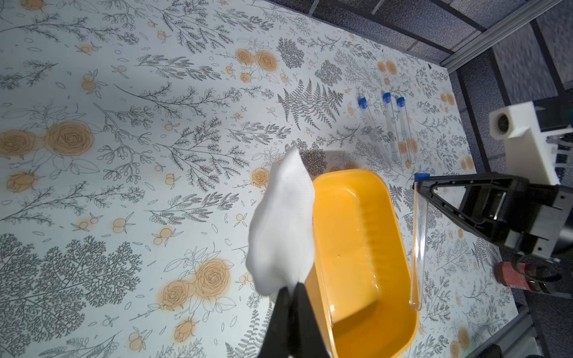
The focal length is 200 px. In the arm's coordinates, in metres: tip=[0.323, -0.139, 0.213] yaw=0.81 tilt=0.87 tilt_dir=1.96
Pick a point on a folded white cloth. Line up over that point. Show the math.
Folded white cloth: pixel (280, 229)
Where the gripper would land: (225, 261)
Error right in the image ≈ -0.007 m (measured parallel to the ground, though from here the point appears right of the landing spot)
Error up in the image ≈ 0.026 m
Image right, in the arm's axes = (cos(yaw), sin(yaw)) = (cos(0.81), sin(0.81)) = (0.689, 0.724)
Image up, in the arm's axes = (-sin(yaw), cos(yaw)) = (-0.724, 0.689)
Move = error right × image right + error up × image up = -0.007 × (0.689, 0.724) + 0.026 × (-0.724, 0.689) = (-0.024, 0.013) m
Goal = tip + move = (0.323, -0.139) + (-0.024, 0.013) = (0.299, -0.126) m
Distance to move = √((-0.024)² + 0.013²) = 0.027 m
Lined up before the move (within 0.02 m)? 0.027 ≥ 0.02, so no
